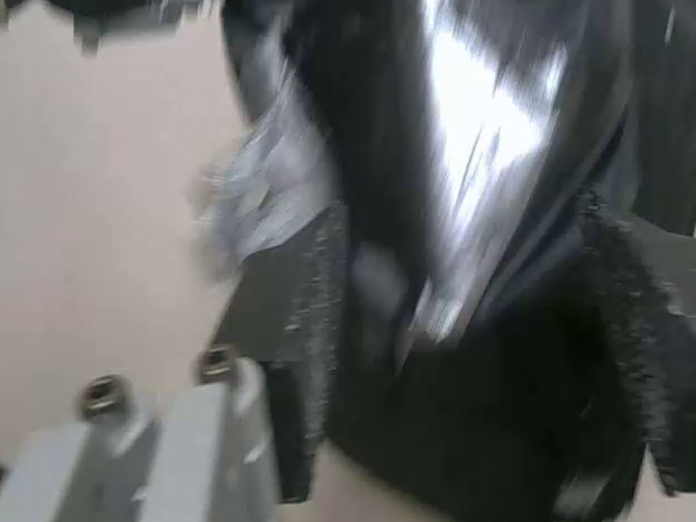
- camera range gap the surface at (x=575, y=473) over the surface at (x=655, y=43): 69 millimetres.
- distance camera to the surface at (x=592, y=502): 310 millimetres.
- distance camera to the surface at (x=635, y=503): 302 millimetres.
